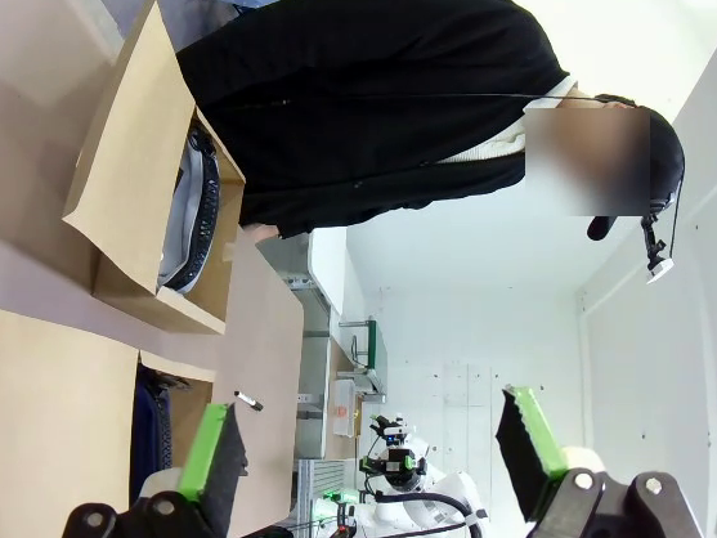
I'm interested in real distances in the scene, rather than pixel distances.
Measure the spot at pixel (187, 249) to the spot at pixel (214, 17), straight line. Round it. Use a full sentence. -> The 3D distance between the spot at pixel (187, 249) and the spot at pixel (214, 17) comes to 203 centimeters.
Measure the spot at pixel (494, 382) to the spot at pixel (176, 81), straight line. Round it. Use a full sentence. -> The 3D distance between the spot at pixel (494, 382) and the spot at pixel (176, 81) comes to 359 centimeters.
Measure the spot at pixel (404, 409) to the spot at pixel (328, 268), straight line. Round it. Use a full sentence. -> The 3D distance between the spot at pixel (404, 409) and the spot at pixel (328, 268) comes to 223 centimeters.
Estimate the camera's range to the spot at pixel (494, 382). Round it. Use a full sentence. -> The camera is separated from the spot at pixel (494, 382) by 360 centimeters.
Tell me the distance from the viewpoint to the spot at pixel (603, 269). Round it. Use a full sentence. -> The spot at pixel (603, 269) appears at a camera distance of 332 centimeters.
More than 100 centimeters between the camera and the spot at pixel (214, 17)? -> yes
